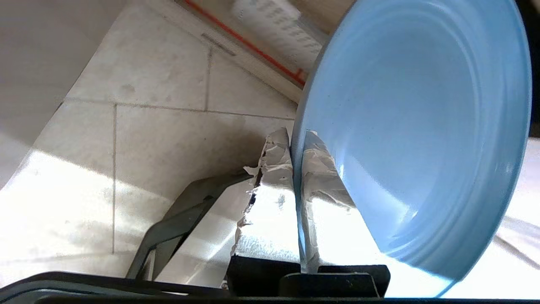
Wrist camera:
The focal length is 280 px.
Looking at point <32, 139> and point <484, 160>, the one further back is point <32, 139>.
Looking at point <460, 175> and point <494, 37>, the one further back is point <460, 175>.
Looking at point <23, 240> and point <389, 59>, the one further back is point <23, 240>.
The image puts point <212, 99> at a depth of 618 mm.
The vector from point <494, 37> to point <484, 160> has a length of 81 mm.
